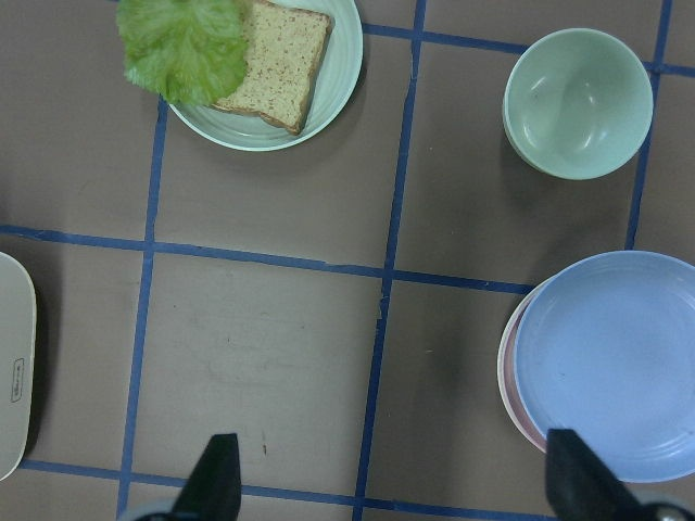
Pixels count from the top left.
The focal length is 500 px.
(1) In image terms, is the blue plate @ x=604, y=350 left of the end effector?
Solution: no
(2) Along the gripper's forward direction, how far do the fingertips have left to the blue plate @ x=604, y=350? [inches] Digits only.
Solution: 13.7
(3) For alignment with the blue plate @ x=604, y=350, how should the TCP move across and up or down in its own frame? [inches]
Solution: right 9.6; down 2.8
